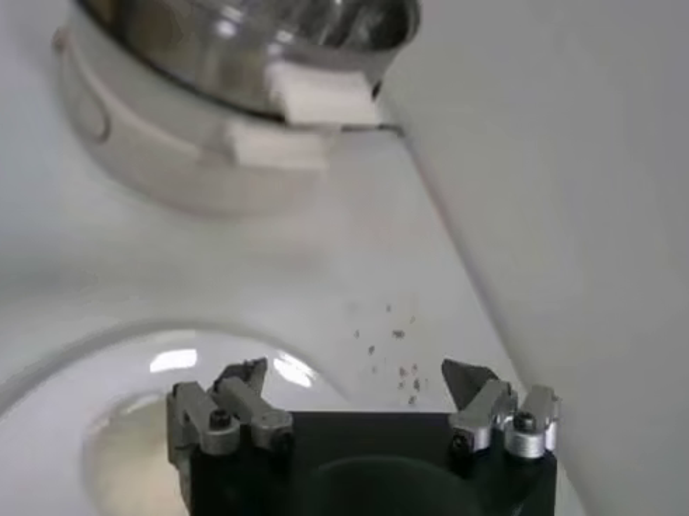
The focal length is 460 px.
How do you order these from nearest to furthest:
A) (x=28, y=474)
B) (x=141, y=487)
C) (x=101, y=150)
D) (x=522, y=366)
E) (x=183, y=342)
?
(x=28, y=474), (x=141, y=487), (x=183, y=342), (x=101, y=150), (x=522, y=366)

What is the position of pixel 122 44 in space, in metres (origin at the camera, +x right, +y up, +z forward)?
(-0.167, 0.161, 0.341)

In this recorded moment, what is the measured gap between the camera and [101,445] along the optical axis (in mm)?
312

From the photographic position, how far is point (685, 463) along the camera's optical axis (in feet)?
1.44

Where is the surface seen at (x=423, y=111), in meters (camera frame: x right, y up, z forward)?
(0.117, 0.219, 0.690)

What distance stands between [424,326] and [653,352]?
225 millimetres

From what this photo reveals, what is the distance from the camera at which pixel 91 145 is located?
41.8 centimetres

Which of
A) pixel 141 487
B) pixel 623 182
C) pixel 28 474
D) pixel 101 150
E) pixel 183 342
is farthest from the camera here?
pixel 623 182

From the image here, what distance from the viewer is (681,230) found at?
427mm

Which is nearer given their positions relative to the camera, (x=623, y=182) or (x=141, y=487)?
(x=141, y=487)

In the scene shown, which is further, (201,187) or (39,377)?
(201,187)

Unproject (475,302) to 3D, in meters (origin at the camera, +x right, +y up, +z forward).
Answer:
(0.155, -0.053, 0.550)

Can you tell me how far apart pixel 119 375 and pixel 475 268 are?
418 mm

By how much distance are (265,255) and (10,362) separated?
0.22 meters

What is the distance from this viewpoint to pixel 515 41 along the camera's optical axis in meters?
0.56

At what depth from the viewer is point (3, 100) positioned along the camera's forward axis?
1.314 ft

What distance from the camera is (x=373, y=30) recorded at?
17.17 inches

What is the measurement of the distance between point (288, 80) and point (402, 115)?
34.6cm

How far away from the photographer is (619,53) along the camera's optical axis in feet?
1.50

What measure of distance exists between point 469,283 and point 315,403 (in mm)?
261

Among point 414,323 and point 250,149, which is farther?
point 414,323

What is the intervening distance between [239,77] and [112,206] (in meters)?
0.16

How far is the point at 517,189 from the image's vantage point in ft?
1.90
